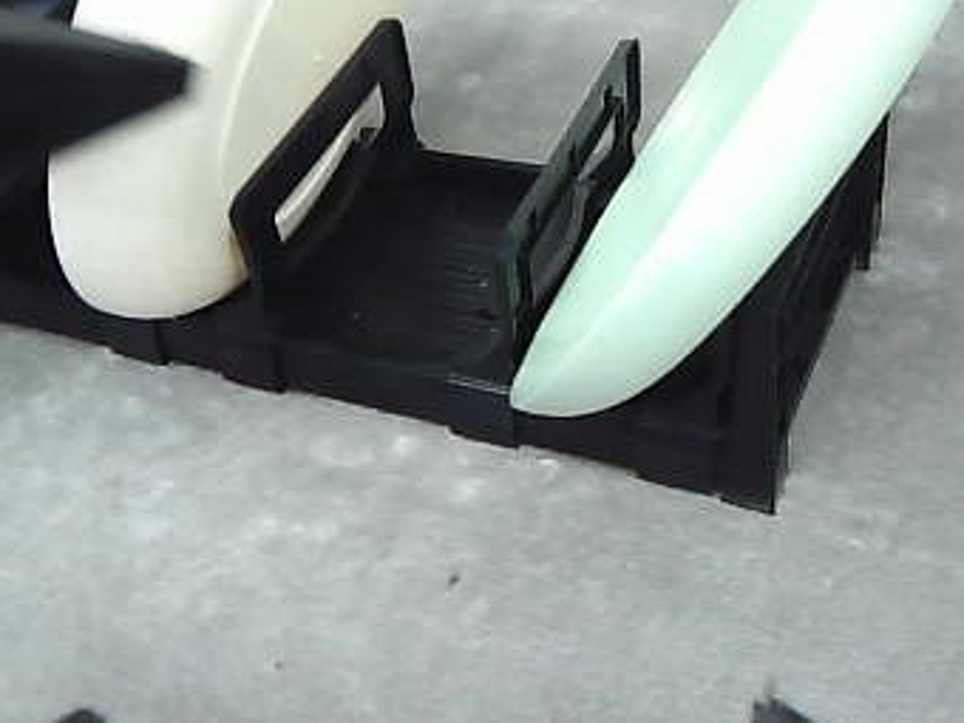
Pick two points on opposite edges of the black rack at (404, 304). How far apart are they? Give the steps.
Actual size ≈ 12.3 cm
Edges: (295, 386), (381, 28)
Apparent size = √((381 − 295)² + (386 − 28)²) = 368 px
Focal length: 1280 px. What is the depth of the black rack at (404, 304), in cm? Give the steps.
Depth = focal length × actual size / apparent size = 1280 × 12.3 / 368 = 42.8 cm
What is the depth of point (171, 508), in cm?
40.8
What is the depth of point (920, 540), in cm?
34.8
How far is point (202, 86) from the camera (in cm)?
33.1
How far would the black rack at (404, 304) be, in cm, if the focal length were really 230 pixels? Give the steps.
Depth = focal length × actual size / apparent size = 230 × 12.3 / 368 = 7.7 cm
